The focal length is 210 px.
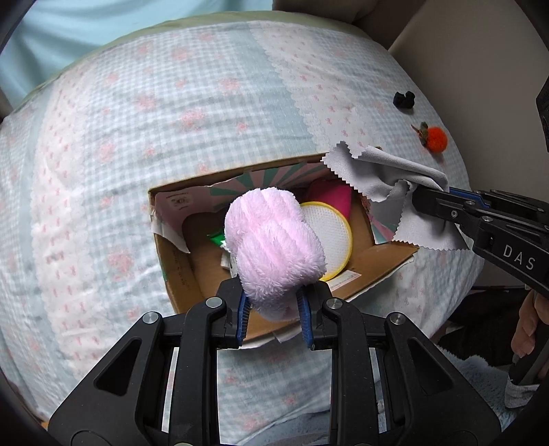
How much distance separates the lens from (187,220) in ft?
0.895

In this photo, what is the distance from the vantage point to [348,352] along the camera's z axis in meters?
0.050

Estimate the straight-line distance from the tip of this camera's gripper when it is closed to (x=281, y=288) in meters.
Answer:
0.052

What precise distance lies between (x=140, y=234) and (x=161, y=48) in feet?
1.405

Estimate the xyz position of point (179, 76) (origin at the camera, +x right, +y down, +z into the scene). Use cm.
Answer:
(-19.3, -27.1, 33.3)

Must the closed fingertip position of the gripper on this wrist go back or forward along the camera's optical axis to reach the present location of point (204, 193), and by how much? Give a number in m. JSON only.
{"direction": "forward", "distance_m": 0.098}

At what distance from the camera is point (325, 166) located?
26.9 centimetres

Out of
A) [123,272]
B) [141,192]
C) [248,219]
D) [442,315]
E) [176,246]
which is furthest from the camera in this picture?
[442,315]

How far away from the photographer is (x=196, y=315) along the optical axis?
0.067m

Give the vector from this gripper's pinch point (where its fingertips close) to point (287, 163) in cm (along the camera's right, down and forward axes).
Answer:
(1.4, -8.9, 10.8)

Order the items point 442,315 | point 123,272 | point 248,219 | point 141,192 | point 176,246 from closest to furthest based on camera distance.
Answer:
point 248,219
point 176,246
point 123,272
point 141,192
point 442,315

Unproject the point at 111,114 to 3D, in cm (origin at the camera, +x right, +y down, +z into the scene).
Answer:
(-31.5, -18.6, 28.4)

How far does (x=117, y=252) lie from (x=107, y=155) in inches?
6.56

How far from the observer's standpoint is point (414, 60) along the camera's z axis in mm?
585

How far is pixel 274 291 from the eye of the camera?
0.079m

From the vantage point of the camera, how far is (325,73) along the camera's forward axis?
416 mm

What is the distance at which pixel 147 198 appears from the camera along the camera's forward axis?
0.275 m

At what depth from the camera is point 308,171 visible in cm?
27.1

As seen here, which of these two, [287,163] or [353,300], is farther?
[353,300]

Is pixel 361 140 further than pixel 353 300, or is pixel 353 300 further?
pixel 361 140

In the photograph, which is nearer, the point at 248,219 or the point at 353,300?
the point at 248,219

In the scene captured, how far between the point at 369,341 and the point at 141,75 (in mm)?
527

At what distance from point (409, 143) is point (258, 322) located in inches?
19.88

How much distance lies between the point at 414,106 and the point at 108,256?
0.808 metres

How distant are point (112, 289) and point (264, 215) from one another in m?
0.298

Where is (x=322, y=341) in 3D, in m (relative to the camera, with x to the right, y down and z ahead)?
(0.017, 0.046, 0.063)

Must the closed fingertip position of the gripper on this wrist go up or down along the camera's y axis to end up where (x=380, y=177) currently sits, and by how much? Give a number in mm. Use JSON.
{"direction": "up", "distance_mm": 58}
